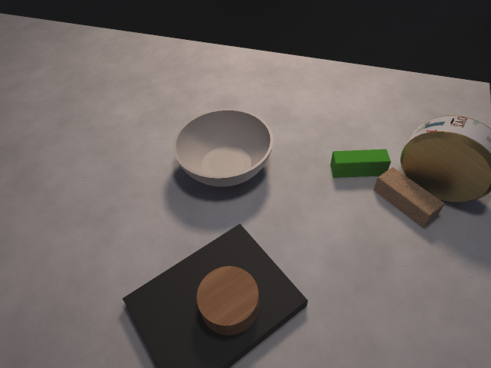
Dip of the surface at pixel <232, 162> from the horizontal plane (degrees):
0
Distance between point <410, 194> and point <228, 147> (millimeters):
207
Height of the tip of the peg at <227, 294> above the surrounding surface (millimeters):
22
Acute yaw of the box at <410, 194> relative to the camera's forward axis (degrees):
33
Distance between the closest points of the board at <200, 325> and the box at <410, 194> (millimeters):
141
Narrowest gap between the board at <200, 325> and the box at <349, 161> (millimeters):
120
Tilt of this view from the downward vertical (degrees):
40
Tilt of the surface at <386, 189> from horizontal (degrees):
89
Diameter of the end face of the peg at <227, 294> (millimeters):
49
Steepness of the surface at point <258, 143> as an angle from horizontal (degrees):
54
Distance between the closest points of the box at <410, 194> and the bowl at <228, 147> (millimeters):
112
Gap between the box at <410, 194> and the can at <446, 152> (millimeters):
3
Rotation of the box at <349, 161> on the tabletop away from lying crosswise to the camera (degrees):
0
